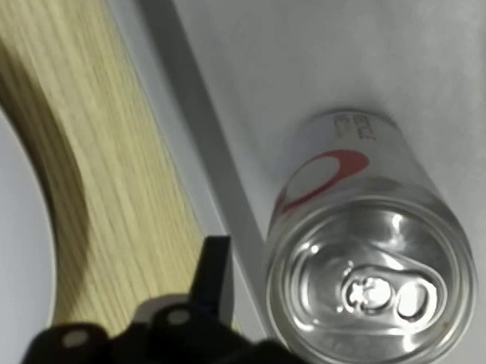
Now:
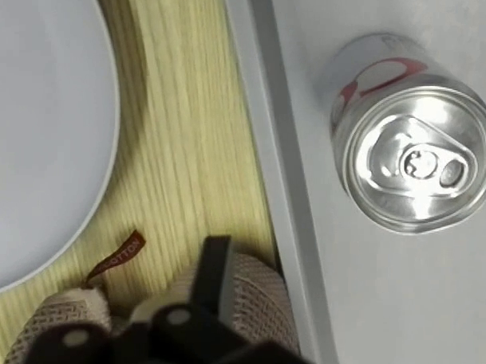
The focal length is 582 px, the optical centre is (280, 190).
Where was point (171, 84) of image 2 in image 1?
[112, 194]
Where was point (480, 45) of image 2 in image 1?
[459, 107]
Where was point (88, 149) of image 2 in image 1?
[28, 278]
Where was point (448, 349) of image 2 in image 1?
out of view
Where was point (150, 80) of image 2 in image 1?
[88, 193]
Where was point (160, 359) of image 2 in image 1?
on the gripper
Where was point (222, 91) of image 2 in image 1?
[170, 195]
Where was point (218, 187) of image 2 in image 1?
hidden
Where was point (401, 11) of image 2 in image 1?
[358, 81]
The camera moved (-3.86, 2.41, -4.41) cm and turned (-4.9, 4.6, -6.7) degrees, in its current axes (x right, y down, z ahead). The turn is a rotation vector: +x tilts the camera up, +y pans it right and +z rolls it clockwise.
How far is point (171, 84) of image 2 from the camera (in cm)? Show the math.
In image 1: (112, 194)
Lens distortion: small
Without the rotation = (112, 194) rotated by (4.9, -4.6, 6.7) degrees = (63, 121)
Shift in x = 63 - 171 = -108 px
Pixels from centre = 63 - 280 = -217 px
Depth = (focal length * move right - pixels from centre * move ahead) / shift = (582 * (-3.86) - (-217) * (-4.41)) / (-108) = (-2246.52 - 956.97) / (-108) = -3203.49 / (-108) = 29.7 cm
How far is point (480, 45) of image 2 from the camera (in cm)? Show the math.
In image 1: (459, 107)
Lens distortion: small
Without the rotation = (459, 107) rotated by (4.9, -4.6, 6.7) degrees = (422, 77)
Shift in x = 422 - 480 = -58 px
Pixels from centre = 422 - 280 = 142 px
Depth = (focal length * move right - pixels from centre * move ahead) / shift = (582 * (-3.86) - 142 * (-4.41)) / (-58) = (-2246.52 - (-626.22)) / (-58) = -1620.3 / (-58) = 27.9 cm
